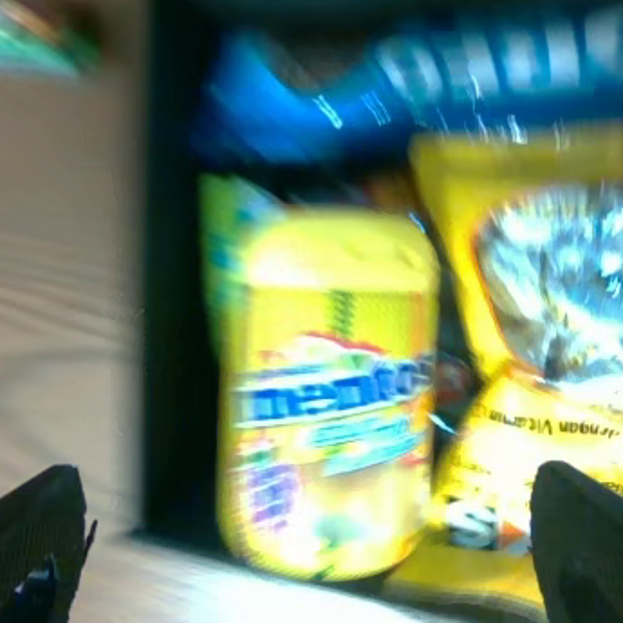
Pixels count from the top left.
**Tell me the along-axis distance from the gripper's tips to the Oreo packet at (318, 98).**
5.0 inches.

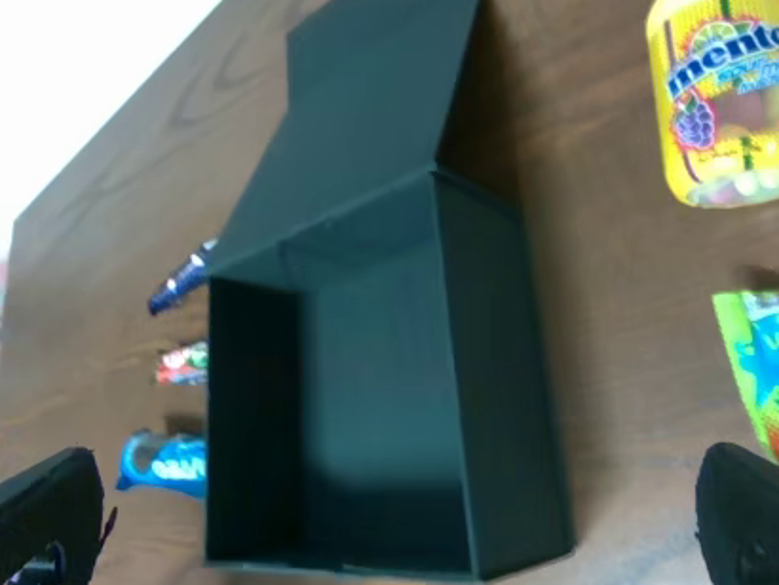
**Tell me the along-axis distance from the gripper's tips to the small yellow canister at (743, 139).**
6.0 inches.

